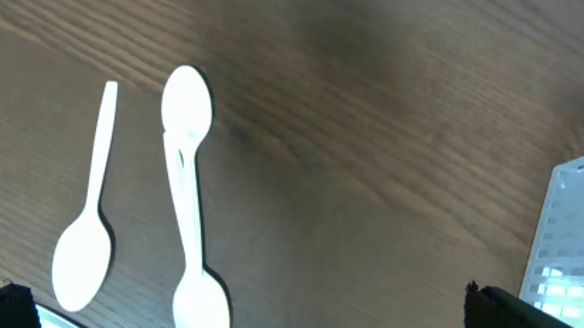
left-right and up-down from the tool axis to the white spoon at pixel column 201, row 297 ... 1 inch left; 6 inches down
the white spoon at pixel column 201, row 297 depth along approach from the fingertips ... 7 inches
